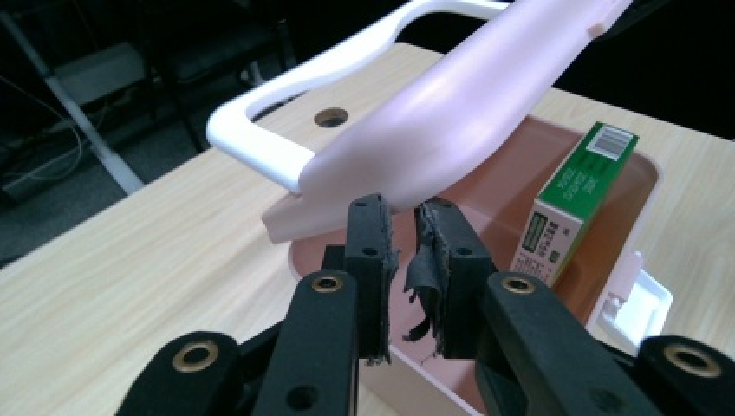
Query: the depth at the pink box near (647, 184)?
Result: 9.8 inches
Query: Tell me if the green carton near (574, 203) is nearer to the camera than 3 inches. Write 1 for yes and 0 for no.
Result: 0
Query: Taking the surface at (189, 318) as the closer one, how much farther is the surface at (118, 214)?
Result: 4.0 inches
